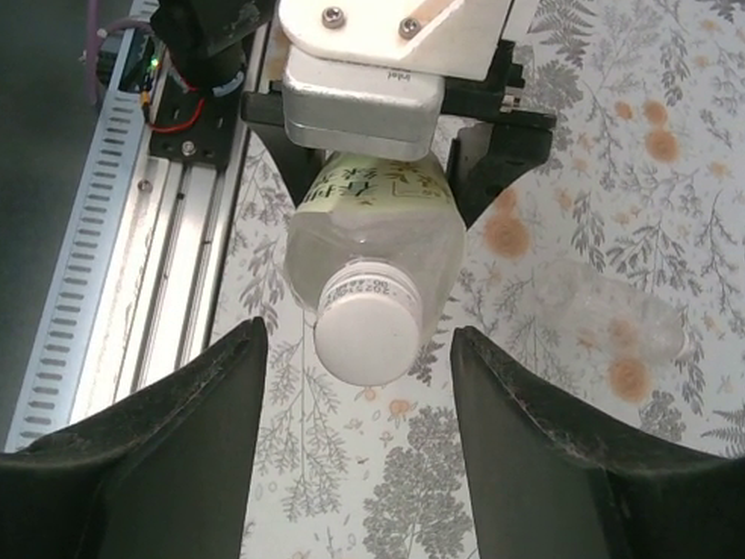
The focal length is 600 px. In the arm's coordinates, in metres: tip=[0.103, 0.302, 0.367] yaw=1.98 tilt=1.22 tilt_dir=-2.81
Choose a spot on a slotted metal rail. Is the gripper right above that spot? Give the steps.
Slotted metal rail: at (135, 264)
Where the gripper would land: (350, 346)
Offset right in the picture ≈ -0.126 m
Offset up in the picture ≈ 0.132 m
Picture right, in the arm's axes = (cos(yaw), sin(yaw)) = (cos(1.98), sin(1.98)) = (-0.398, 0.917)
Picture up, in the arm's axes = (-sin(yaw), cos(yaw)) = (-0.917, -0.398)
Move = offset right × picture right + offset up × picture up = -0.126 × (-0.398, 0.917) + 0.132 × (-0.917, -0.398) = (-0.071, -0.168) m
Goal = tip + move = (0.103, 0.302) + (-0.071, -0.168) = (0.032, 0.134) m
Length of the move = √((-0.071)² + (-0.168)²) = 0.182 m
Lined up (within 0.02 m)? 0.182 ≥ 0.02, so no
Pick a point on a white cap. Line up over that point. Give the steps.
White cap: at (367, 335)
Where the gripper would land: (350, 346)
Offset right in the picture ≈ 0.004 m
Offset up in the picture ≈ 0.002 m
Picture right, in the arm's axes = (cos(yaw), sin(yaw)) = (cos(1.98), sin(1.98)) = (-0.398, 0.917)
Picture up, in the arm's axes = (-sin(yaw), cos(yaw)) = (-0.917, -0.398)
Move = offset right × picture right + offset up × picture up = 0.004 × (-0.398, 0.917) + 0.002 × (-0.917, -0.398) = (-0.003, 0.003) m
Goal = tip + move = (0.103, 0.302) + (-0.003, 0.003) = (0.100, 0.305) m
Length of the move = √((-0.003)² + 0.003²) = 0.004 m
Already lined up (within 0.02 m)? 0.004 < 0.02, so yes
